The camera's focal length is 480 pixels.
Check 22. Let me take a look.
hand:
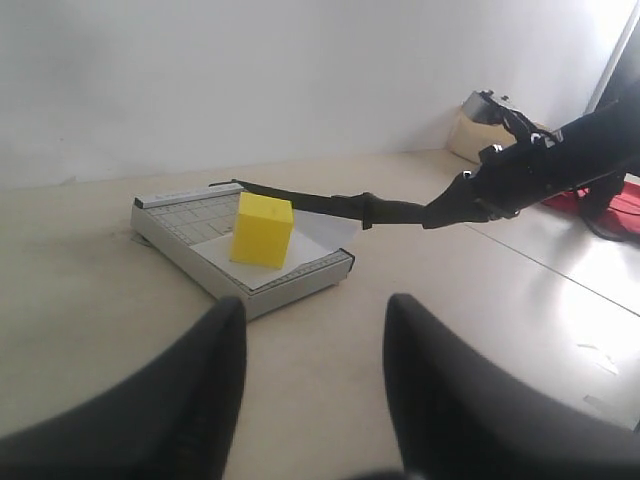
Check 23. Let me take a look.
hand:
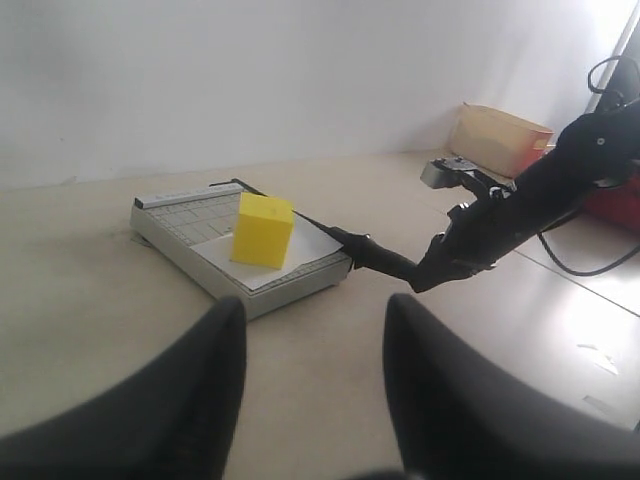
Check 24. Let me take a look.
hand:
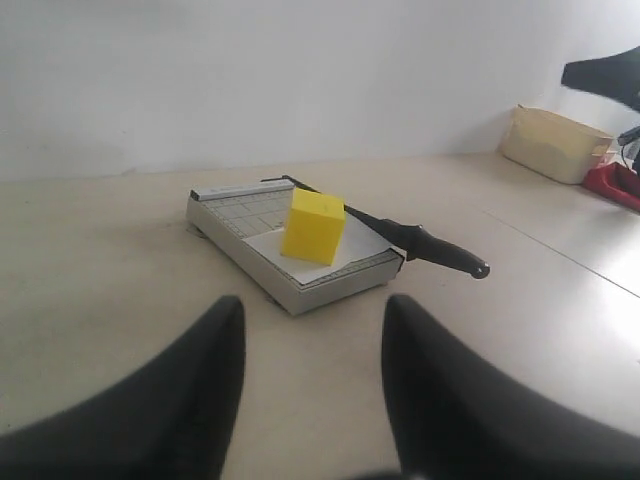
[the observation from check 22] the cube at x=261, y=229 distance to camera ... 52.1 centimeters
